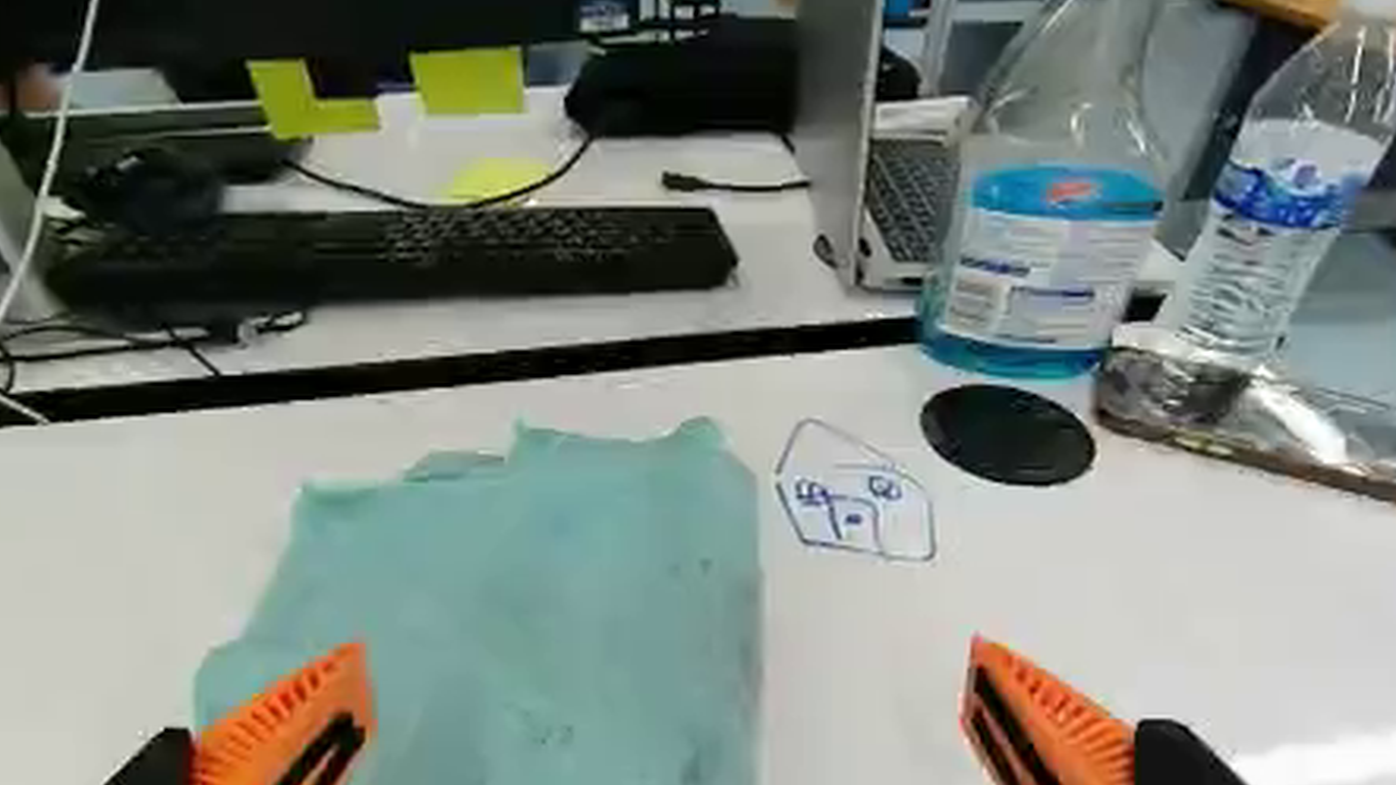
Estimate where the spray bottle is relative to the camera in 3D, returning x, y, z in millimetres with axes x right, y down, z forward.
(202, -185, 370)
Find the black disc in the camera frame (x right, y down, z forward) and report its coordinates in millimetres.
(191, -34, 409)
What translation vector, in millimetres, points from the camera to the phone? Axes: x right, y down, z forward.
(332, -40, 401)
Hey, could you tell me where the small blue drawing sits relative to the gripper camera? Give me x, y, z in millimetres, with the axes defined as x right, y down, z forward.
(99, -1, 378)
